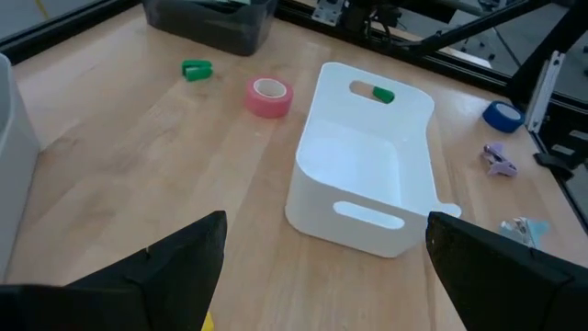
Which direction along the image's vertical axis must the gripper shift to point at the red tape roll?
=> That's a move up.
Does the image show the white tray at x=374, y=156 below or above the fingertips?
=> The white tray at x=374, y=156 appears above the fingertips in the image.
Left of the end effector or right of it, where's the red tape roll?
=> Looks like left.
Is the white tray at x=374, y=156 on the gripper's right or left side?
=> That's right.
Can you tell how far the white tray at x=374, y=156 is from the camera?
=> Somewhere near 15 inches.
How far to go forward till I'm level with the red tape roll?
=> 12 inches from the fingertips.
